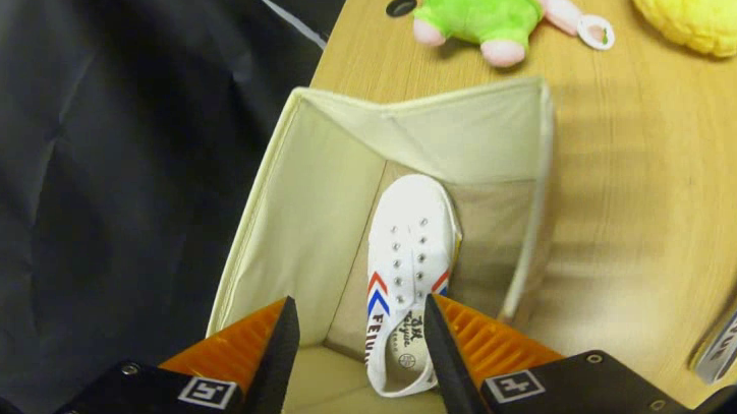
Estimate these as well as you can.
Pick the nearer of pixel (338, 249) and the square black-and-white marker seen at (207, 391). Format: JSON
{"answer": "square black-and-white marker seen at (207, 391)"}
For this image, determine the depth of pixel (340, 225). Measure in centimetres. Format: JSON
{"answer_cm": 30.2}
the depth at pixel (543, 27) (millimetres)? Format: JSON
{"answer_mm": 242}
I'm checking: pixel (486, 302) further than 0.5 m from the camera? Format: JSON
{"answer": false}
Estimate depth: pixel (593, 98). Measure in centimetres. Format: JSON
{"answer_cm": 21.2}
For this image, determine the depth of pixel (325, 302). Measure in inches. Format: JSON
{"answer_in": 12.3}
